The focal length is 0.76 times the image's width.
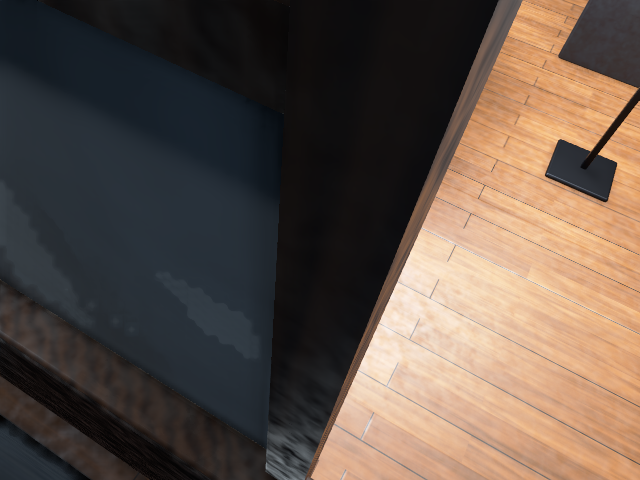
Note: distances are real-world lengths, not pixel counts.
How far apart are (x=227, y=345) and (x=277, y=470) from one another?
0.287 m

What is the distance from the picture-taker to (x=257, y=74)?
0.691ft

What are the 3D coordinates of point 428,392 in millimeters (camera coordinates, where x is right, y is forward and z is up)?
(442, 2004, -621)

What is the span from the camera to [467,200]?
264.3 cm

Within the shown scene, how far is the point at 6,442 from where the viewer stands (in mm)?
451

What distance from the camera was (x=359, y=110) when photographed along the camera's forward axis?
0.559 ft

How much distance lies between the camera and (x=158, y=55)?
23.4cm

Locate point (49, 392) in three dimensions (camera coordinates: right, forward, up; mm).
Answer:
(-646, 1174, -364)

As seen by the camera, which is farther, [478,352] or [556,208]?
[556,208]

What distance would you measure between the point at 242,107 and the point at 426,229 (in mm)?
2326

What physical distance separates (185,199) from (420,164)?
0.211 meters

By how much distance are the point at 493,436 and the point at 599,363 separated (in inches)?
25.01

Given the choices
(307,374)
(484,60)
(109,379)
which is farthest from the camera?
(109,379)

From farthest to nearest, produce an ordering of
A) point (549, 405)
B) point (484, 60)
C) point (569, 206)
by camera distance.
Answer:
point (569, 206) > point (549, 405) > point (484, 60)

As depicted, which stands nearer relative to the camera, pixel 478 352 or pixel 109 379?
pixel 109 379

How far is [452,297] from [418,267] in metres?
0.211

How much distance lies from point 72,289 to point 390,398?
5.054 feet

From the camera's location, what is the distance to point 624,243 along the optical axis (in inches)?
101.47

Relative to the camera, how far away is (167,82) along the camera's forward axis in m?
0.261

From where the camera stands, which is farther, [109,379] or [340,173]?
[109,379]

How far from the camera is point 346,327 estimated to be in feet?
0.947

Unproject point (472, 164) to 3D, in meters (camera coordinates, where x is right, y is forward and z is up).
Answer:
(0.871, 2.809, 0.431)

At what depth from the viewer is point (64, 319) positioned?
0.870m
